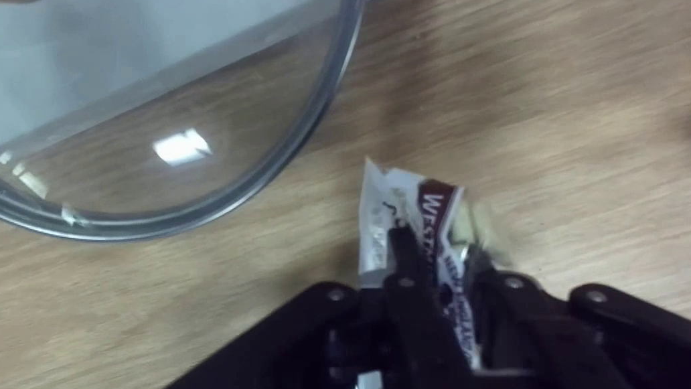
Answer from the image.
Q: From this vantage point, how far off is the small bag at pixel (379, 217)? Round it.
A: about 17cm
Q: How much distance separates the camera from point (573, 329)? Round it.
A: about 10cm
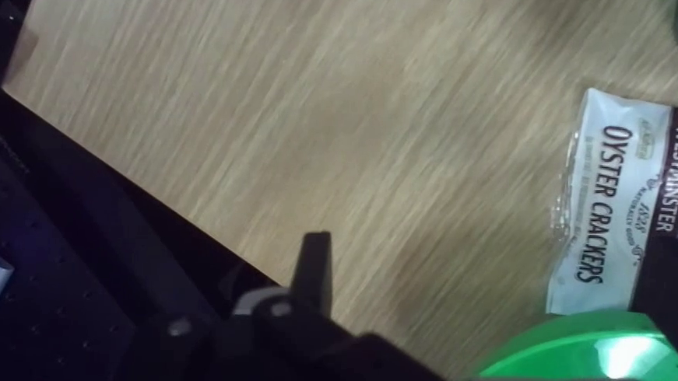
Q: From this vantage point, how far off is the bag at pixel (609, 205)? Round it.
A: about 22cm
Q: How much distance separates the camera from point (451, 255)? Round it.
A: about 26cm
